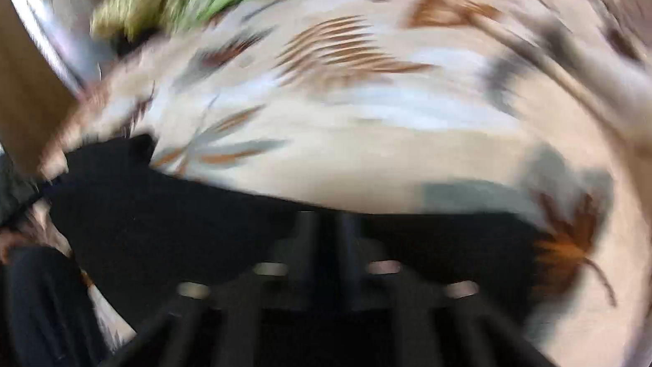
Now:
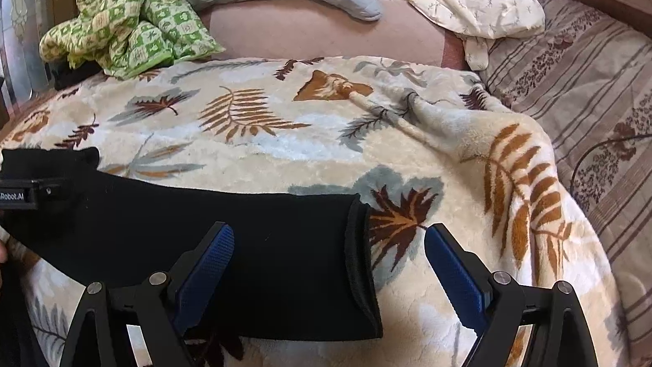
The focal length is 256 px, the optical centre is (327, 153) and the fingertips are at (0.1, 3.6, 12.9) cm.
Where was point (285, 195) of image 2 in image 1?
[420, 218]
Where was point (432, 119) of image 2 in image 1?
[601, 73]
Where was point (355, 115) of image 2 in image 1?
[492, 50]
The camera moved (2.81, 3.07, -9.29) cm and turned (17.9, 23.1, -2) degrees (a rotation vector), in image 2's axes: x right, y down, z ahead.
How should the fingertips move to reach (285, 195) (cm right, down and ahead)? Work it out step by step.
Match in image 1: (420, 218)
Lens distortion: small
Corrected for the turn = (420, 218) rotated by (-17.9, -23.1, 2) degrees = (313, 309)
Shift in y = 309 - 195 = 114 px
Pixels from centre = 309 - 153 = 156 px
Depth = (focal length · move down - pixels from centre · move ahead) / shift = (256 · 3.07 - 156 · (-9.29)) / 114 = (785.92 - (-1449.24)) / 114 = 2235.16 / 114 = 19.6 cm
Right of the camera = (x - centre x) · depth / focal length = (285 - 327) · 19.6 / 256 = -3.2 cm
Down from the camera = (y - centre y) · depth / focal length = (195 - 153) · 19.6 / 256 = 3.2 cm
Offset = (right, down, depth) - fingertips = (-3.2, 3.2, 19.6) - (0.1, 3.6, 12.9) = (-3.3, -0.4, 6.7) cm
Between the fingers? no
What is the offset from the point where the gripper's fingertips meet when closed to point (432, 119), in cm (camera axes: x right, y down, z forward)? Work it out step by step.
Match in image 1: (601, 73)
Lens distortion: too large to triangulate
Estimated depth ≈ 28.0 cm
Right of the camera ≈ 12.3 cm
Down from the camera ≈ -3.9 cm
Offset = (right, down, depth) - fingertips = (12.3, -3.9, 28.0) - (0.1, 3.6, 12.9) = (12.2, -7.5, 15.1) cm
Between the fingers? no
